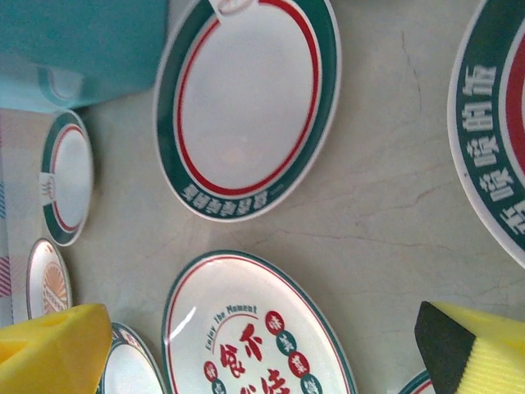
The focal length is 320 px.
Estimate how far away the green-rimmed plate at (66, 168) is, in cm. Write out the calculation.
True size ≈ 17.6 cm
Edge pixels: (66, 112), (66, 245)
Size in the image = 245 − 112 = 133 px
Distance = focal length × true size / size in the image = 320 × 17.6 / 133 = 42.3 cm
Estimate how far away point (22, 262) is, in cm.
60.9
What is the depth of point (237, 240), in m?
0.247
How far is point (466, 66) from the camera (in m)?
0.138
